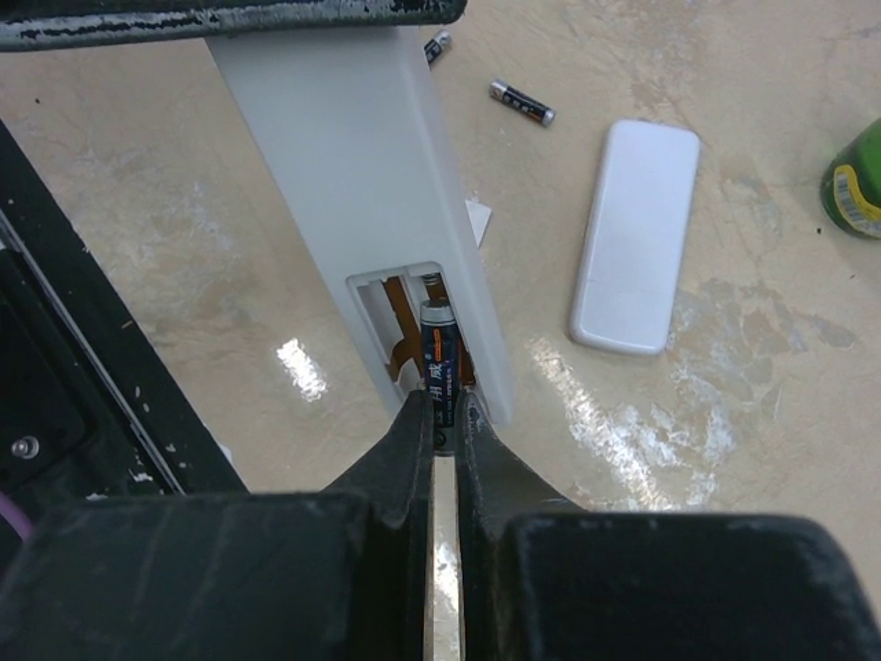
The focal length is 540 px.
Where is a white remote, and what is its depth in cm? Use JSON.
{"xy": [622, 310], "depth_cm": 30.0}
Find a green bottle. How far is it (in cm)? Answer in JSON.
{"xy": [851, 179], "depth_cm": 28.5}
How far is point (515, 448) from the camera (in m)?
0.312
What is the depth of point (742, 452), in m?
0.306
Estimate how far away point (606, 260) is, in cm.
30.3
